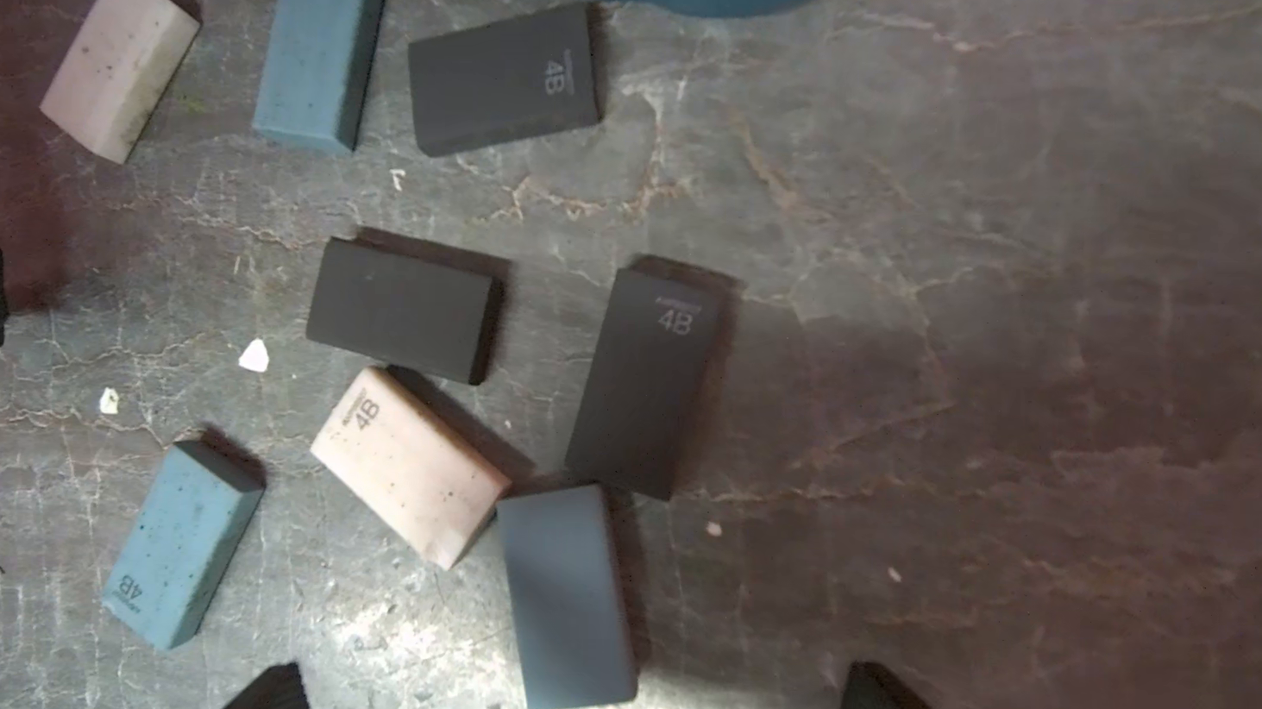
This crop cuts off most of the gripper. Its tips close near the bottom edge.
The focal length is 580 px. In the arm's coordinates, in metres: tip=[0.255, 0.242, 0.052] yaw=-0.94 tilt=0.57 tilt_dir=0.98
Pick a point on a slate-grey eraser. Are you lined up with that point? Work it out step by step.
Slate-grey eraser: pixel (568, 597)
Spot straight below the gripper: (608, 633)
Offset right in the image ≈ -0.010 m
Offset up in the image ≈ 0.007 m
Image right, in the arm's axes = (cos(yaw), sin(yaw)) = (cos(-0.94), sin(-0.94)) = (0.590, -0.808)
Image up, in the arm's axes = (-sin(yaw), cos(yaw)) = (0.808, 0.590)
Move = offset right * image right + offset up * image up = -0.010 * (0.590, -0.808) + 0.007 * (0.808, 0.590) = (0.000, 0.012) m
Target = tip + move = (0.255, 0.242) + (0.000, 0.012) = (0.255, 0.254) m
Length of the move = sqrt(0.000^2 + 0.012^2) = 0.012 m
Lined up (within 0.02 m)? 0.012 < 0.02, so yes
